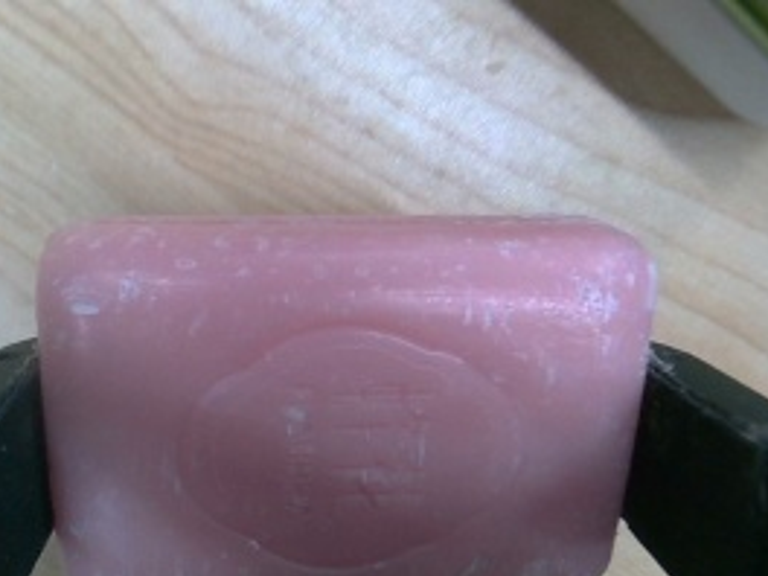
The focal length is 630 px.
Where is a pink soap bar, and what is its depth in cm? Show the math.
Position in the image: (344, 385)
Endpoints: (48, 414), (635, 414)
Size in the image = 635 - 48 = 587 px
True size ≈ 6.8 cm
Depth = focal length · true size / size in the image = 630 · 6.8 / 587 = 7.3 cm
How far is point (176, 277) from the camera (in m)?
0.065
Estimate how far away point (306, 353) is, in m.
0.067
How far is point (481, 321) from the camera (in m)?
0.067
